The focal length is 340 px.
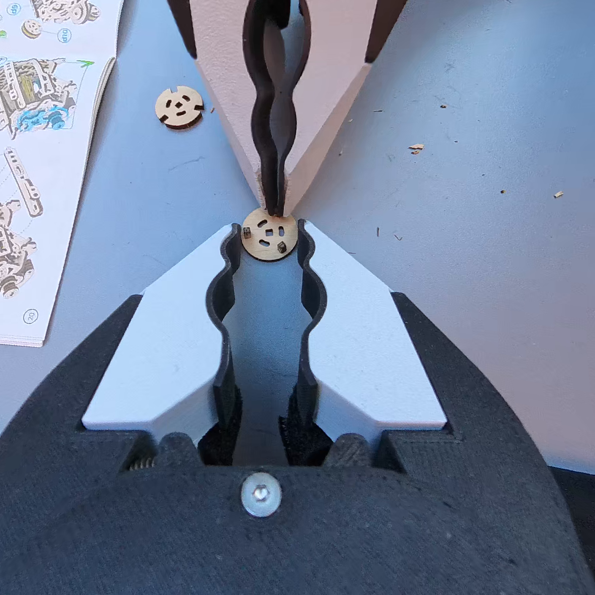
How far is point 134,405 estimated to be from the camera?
0.221 ft

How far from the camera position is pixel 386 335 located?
0.085 metres

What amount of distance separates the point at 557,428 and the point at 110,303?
18.6 centimetres

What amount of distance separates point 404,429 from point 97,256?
0.143 m

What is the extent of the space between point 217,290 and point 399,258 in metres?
0.089

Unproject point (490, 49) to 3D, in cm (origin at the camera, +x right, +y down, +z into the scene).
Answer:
(10.0, -13.1, 17.2)

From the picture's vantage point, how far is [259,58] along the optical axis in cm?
11.3

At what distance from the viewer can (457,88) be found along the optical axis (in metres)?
0.168

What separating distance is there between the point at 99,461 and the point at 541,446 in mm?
152

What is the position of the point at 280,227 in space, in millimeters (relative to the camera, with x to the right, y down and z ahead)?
(-9, -33, 151)

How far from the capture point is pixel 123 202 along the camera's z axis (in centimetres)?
15.2

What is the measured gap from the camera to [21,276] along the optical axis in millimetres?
144

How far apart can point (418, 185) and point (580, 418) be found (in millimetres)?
111

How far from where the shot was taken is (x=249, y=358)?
144mm

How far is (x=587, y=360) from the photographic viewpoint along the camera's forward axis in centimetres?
14.9

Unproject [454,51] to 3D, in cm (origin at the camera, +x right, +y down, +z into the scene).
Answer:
(8.2, -13.0, 17.1)

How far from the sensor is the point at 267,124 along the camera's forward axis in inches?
5.05

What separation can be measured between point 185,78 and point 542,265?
0.194 metres
